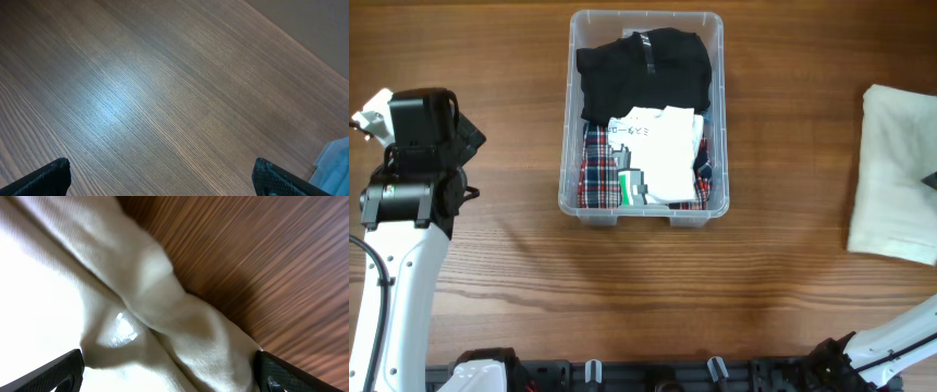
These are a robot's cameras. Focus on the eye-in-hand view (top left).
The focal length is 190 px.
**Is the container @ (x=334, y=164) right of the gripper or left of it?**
right

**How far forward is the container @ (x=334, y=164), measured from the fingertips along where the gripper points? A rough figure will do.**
16 cm

